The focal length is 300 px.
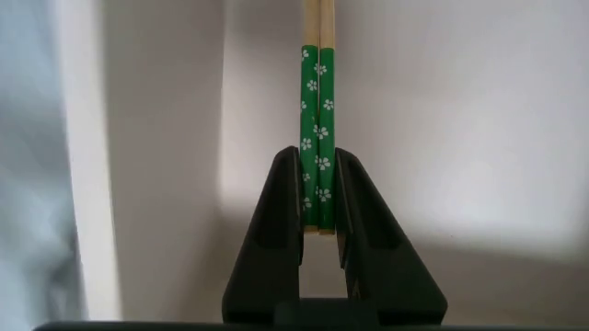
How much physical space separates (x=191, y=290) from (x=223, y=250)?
0.179ft

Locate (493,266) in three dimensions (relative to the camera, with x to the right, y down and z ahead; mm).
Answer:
(178, 90, 267)

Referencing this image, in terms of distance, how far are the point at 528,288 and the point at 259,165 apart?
0.261 metres

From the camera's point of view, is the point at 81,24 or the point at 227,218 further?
the point at 227,218

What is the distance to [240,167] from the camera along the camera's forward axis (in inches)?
10.43

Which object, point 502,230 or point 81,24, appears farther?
point 502,230

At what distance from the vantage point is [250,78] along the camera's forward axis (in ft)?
0.797

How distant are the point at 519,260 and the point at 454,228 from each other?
0.064 m

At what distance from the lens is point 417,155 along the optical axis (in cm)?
25.5

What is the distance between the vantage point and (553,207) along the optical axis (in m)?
0.254

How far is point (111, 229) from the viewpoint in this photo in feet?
0.505

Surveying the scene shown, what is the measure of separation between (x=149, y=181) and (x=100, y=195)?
0.030 meters

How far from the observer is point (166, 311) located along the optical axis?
21.0cm

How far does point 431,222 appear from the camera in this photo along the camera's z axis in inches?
10.43

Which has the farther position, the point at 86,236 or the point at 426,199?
the point at 426,199

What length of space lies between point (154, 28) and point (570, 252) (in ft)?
1.163

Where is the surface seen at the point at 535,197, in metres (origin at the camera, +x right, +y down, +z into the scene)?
(0.204, 0.028, 0.254)

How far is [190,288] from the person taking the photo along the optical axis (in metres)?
0.237

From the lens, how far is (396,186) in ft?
0.857

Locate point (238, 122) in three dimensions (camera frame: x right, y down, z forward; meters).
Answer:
(-0.045, -0.035, 0.254)

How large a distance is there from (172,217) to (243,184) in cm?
7.7
